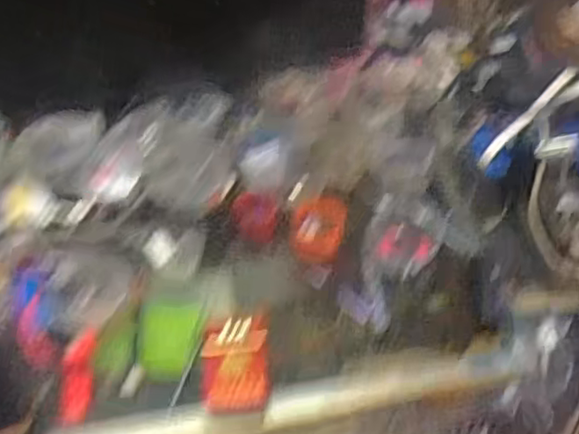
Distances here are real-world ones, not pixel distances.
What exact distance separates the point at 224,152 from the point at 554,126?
444 mm

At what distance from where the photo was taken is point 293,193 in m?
0.789

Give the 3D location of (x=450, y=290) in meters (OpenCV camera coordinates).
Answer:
(0.191, 0.085, 0.768)

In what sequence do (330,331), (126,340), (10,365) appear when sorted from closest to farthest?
(10,365) → (126,340) → (330,331)

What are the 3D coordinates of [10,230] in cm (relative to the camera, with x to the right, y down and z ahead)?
(-27.3, 1.0, 69.7)

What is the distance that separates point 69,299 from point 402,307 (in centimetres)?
35.7

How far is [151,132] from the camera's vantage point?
0.730 metres

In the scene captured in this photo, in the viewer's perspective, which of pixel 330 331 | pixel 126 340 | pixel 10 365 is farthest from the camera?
pixel 330 331

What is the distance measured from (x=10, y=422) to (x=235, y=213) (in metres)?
0.287

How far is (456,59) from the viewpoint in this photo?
3.071ft

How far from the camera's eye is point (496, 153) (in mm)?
845

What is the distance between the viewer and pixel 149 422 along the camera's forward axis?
2.109ft

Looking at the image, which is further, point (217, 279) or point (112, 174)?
point (217, 279)

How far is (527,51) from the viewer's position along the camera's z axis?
34.66 inches

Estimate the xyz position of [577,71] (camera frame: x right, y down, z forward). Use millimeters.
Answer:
(394, -200, 851)

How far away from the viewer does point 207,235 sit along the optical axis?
73.6 cm

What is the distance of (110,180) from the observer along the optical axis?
28.78 inches

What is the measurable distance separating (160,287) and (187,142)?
0.525 feet

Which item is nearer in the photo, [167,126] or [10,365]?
[10,365]

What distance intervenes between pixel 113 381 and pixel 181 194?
200 millimetres

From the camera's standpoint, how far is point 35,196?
2.352 feet

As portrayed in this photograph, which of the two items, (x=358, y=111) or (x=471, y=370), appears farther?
(x=358, y=111)

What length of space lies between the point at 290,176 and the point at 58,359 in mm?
312
